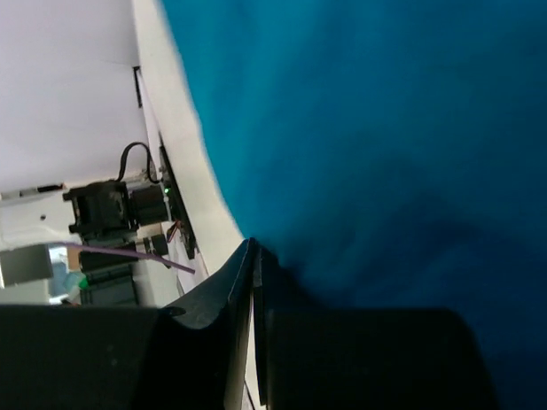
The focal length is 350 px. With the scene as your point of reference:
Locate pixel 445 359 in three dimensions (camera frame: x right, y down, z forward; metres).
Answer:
(0.015, 0.013, 0.030)

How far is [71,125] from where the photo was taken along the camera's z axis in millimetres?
733

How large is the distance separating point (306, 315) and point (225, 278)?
0.06 meters

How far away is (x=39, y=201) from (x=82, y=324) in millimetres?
524

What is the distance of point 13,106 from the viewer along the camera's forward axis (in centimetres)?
65.5

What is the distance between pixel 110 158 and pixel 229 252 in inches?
32.29

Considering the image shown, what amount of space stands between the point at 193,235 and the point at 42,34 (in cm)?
45.1

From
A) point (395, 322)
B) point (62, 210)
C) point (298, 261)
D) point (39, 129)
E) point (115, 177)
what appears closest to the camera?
point (395, 322)

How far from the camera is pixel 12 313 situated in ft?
0.11

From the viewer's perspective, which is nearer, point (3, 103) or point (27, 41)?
point (27, 41)

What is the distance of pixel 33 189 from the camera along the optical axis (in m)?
0.79

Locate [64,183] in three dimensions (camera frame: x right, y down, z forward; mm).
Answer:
(-504, -51, 826)

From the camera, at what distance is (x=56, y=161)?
30.55 inches

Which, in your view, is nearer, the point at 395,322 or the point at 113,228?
the point at 395,322

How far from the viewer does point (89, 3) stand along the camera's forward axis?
585mm

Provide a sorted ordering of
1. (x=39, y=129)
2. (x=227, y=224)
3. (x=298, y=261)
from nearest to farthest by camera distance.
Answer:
(x=298, y=261) → (x=227, y=224) → (x=39, y=129)

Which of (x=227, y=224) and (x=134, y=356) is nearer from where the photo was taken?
(x=134, y=356)

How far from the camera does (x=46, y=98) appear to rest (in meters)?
0.67

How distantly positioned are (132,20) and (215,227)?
0.51m

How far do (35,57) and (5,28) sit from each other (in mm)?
56

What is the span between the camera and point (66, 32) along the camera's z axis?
0.60 meters

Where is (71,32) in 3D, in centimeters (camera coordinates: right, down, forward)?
(-35.7, -30.6, 60.6)

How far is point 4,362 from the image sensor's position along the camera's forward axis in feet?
0.10
